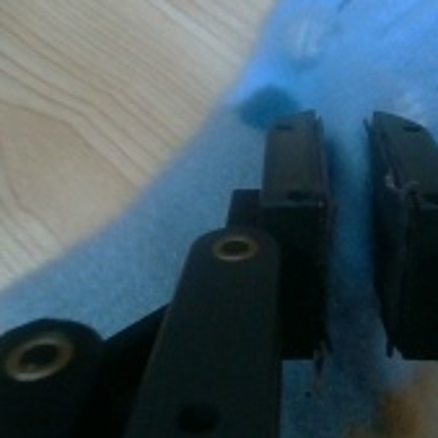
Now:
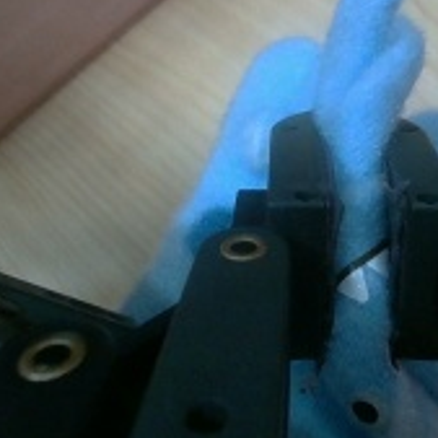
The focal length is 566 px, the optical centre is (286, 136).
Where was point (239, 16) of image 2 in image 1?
out of view
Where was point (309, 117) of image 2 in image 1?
moved
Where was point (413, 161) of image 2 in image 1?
on the gripper
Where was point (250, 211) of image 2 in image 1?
on the gripper
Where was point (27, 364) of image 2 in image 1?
on the gripper
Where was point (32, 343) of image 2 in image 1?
on the gripper
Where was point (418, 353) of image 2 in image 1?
on the gripper
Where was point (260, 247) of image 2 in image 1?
on the gripper
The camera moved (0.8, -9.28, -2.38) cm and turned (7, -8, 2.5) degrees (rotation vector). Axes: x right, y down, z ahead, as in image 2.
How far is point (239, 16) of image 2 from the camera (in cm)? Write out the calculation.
Same point in image 1: out of view, so can't triangulate
Depth by eye: about 28.1 cm
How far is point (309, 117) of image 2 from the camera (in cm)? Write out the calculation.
Same point in image 1: it moved, so can't triangulate
Depth by eye: about 10.1 cm
